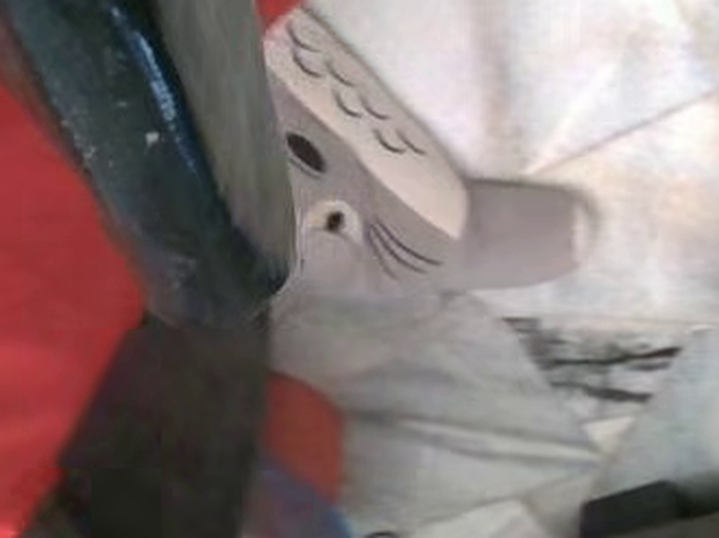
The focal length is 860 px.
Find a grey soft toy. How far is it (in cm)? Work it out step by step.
Location: (393, 223)
Endpoints: (324, 292), (431, 138)
Size in pixels = sqrt((431 - 324)^2 + (292 - 138)^2) = 188 px
Physical size: about 17.9 cm
Distance = focal length * physical size / size in pixels = 860 * 17.9 / 188 = 81.9 cm
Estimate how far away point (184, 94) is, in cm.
5.9
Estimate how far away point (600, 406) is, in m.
1.048
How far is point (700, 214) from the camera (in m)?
0.868
